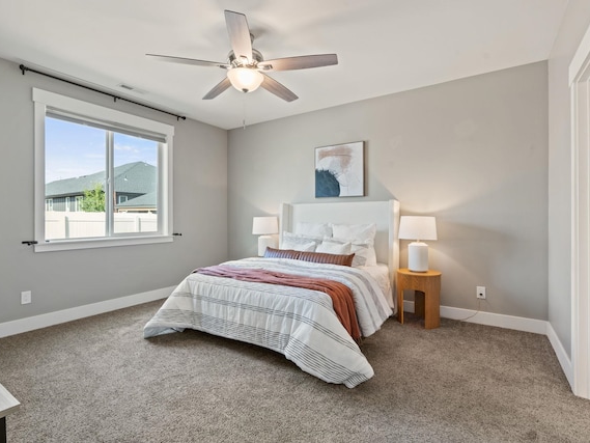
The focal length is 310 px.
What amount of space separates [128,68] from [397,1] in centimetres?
259

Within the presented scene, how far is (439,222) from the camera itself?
3.69 meters

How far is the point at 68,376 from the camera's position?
7.26ft

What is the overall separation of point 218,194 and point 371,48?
3326 mm

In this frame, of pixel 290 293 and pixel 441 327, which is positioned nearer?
pixel 290 293

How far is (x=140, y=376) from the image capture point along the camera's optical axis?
2234 mm

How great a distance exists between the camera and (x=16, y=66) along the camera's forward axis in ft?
9.85

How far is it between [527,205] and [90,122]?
4834mm

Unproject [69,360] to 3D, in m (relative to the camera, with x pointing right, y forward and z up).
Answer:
(-1.80, 2.45, -1.11)

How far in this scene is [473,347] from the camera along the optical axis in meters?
2.82

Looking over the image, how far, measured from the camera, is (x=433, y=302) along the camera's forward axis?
326 centimetres

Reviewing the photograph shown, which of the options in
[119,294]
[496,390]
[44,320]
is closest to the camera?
[496,390]

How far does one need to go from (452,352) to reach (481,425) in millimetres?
998

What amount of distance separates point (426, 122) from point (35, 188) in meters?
4.32

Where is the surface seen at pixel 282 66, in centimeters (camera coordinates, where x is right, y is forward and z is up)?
(-10, 253, 124)

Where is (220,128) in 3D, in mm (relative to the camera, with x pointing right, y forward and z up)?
(-1279, 5320, 1590)

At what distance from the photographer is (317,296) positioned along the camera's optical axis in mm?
2358

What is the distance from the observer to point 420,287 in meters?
3.29

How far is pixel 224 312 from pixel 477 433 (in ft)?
6.21

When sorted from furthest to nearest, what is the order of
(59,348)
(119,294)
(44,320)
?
(119,294) > (44,320) > (59,348)

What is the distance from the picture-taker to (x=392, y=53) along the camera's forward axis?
9.69 ft

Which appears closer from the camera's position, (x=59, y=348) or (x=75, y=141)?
(x=59, y=348)

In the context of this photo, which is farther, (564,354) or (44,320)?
(44,320)
